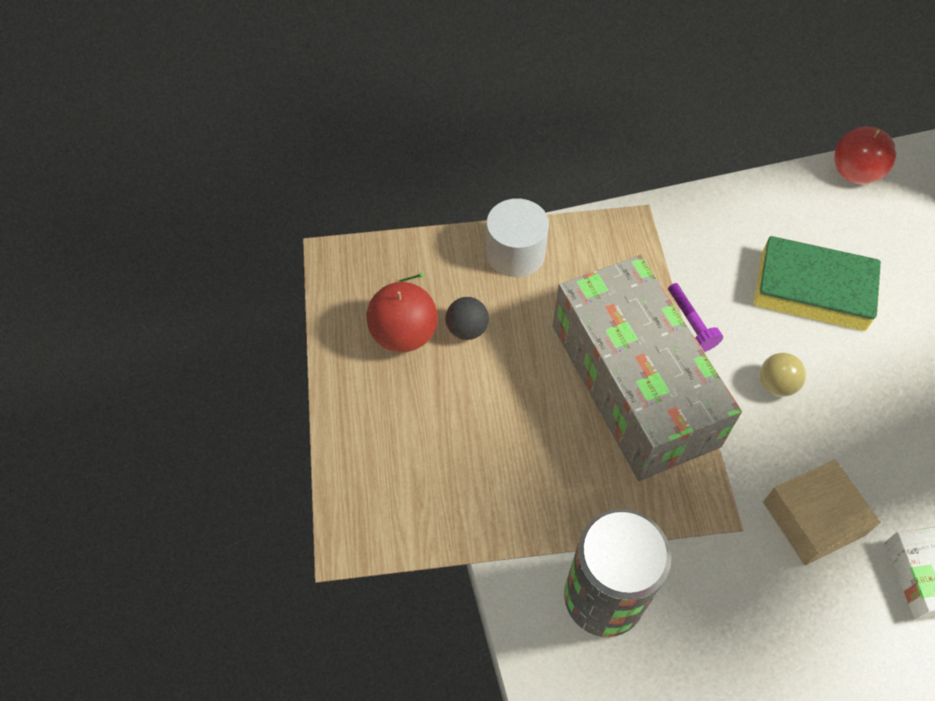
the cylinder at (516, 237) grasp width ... 0.058m
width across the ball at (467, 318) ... 0.039m
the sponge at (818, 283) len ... 0.113m
